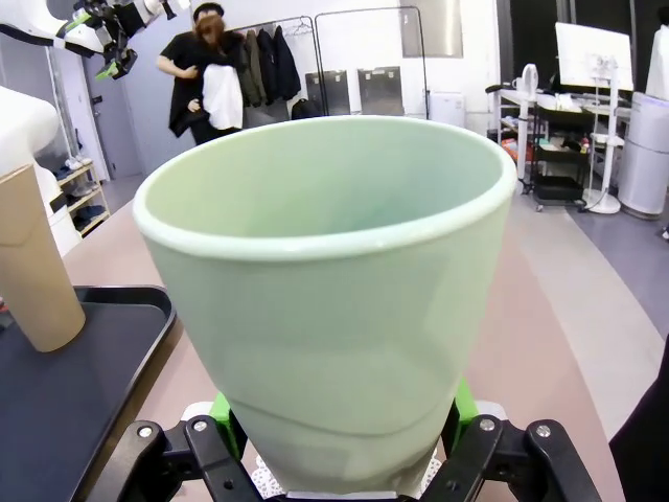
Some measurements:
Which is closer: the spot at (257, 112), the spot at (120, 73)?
The spot at (120, 73).

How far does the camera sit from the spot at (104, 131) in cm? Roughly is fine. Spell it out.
Four hundred sixteen centimetres.

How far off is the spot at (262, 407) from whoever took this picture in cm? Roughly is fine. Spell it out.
Eight centimetres.

